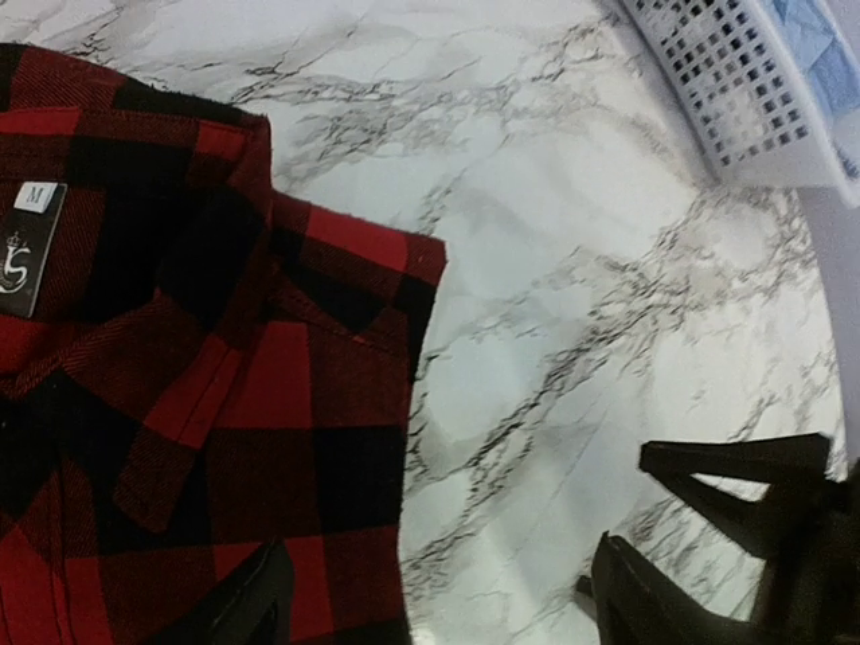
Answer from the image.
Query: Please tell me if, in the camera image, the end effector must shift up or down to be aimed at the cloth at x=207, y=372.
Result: Up.
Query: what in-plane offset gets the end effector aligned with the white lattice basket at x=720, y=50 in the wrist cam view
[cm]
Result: 17.0 cm right / 15.8 cm up.
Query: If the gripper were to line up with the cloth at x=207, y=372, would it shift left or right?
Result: Left.
